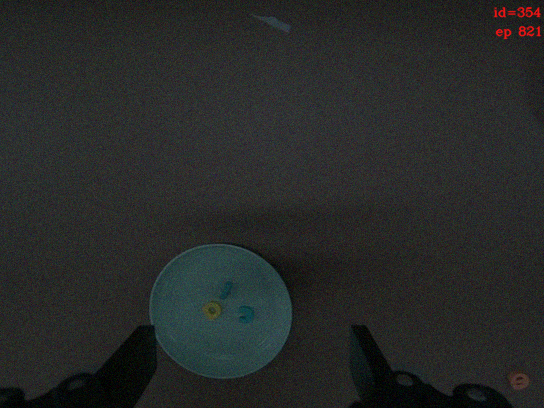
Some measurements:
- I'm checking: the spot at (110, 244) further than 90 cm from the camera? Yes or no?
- No
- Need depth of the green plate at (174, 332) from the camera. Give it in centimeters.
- 47.5 cm
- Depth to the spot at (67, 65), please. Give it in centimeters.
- 44.0 cm
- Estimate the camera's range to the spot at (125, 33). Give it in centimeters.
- 43.3 cm
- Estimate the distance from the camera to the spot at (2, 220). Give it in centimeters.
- 47.2 cm
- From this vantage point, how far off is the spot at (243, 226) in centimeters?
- 46.3 cm
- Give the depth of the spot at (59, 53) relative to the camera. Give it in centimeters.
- 43.8 cm
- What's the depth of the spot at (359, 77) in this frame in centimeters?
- 43.1 cm
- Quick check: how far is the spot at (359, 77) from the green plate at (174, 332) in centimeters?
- 43.8 cm
